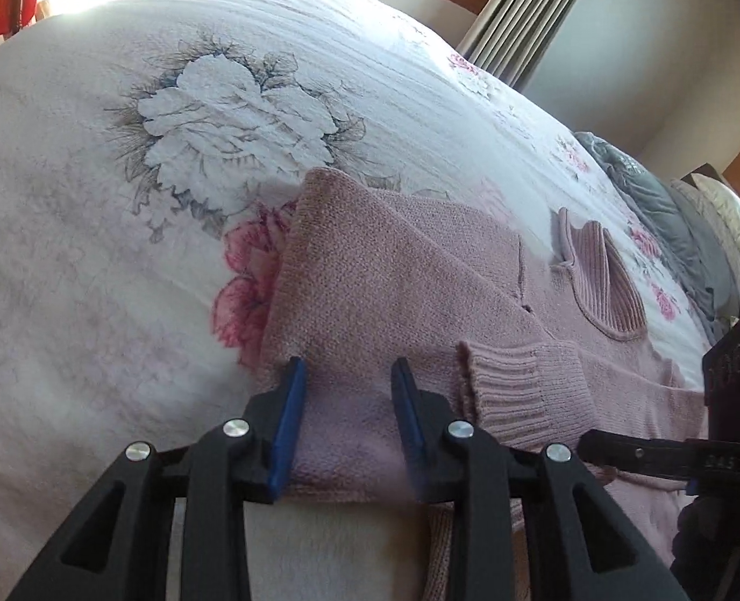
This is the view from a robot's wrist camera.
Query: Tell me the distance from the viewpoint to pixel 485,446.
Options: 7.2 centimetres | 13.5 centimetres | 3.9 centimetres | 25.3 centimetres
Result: 7.2 centimetres
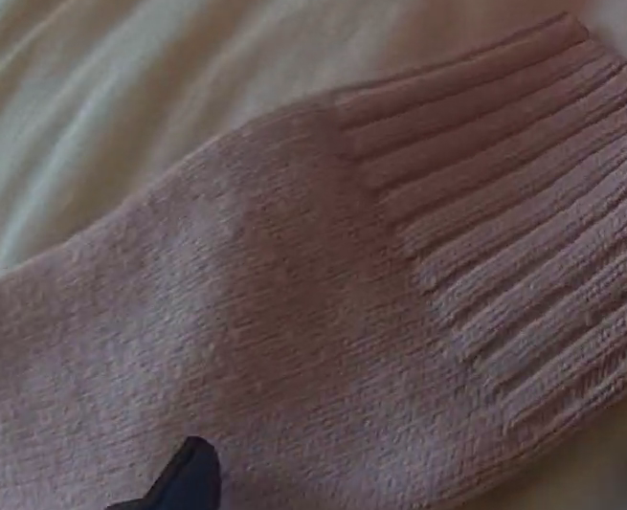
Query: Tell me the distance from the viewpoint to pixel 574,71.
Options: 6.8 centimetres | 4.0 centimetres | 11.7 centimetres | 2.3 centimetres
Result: 11.7 centimetres
